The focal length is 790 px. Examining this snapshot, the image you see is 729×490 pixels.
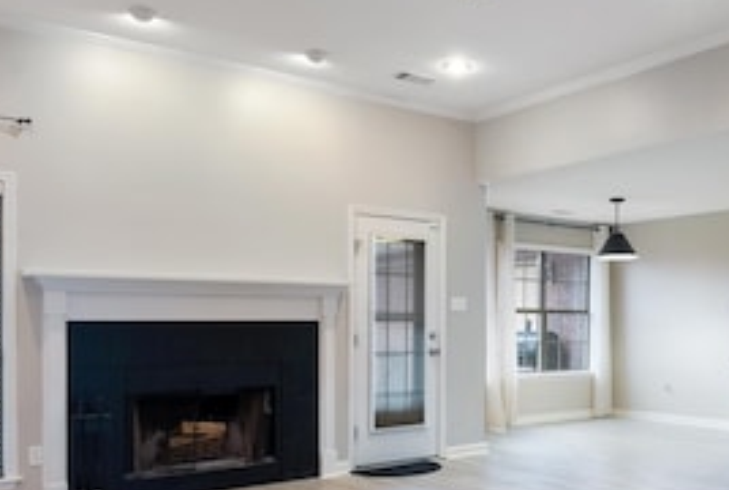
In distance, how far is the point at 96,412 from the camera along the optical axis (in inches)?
207

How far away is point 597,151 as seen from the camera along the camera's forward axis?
5.74 metres

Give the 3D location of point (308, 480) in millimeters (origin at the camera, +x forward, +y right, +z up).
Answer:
(5882, -391, -1776)

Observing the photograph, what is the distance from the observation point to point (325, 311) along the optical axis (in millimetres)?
6141

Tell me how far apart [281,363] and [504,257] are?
3.81m

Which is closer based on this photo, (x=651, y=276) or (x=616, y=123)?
(x=616, y=123)

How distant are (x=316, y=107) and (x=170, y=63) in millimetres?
1091

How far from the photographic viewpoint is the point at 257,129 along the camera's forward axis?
6061mm

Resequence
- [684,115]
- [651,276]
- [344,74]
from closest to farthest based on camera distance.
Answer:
[684,115] → [344,74] → [651,276]

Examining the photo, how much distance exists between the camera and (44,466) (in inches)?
202

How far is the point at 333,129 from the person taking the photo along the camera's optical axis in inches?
251

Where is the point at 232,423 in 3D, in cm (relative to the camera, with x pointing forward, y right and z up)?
(590, -93, -133)

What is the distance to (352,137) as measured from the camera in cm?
645

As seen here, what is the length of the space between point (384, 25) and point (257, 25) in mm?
791

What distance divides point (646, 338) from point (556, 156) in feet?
14.0

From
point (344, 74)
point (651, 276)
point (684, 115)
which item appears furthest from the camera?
point (651, 276)

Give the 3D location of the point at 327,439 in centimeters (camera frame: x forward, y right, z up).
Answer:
(605, -25, -151)

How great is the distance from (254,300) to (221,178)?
890 mm

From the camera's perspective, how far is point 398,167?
663cm

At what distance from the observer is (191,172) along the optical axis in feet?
19.0

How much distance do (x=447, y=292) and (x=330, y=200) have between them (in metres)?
1.29

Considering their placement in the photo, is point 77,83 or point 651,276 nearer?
point 77,83

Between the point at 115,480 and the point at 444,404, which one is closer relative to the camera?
the point at 115,480
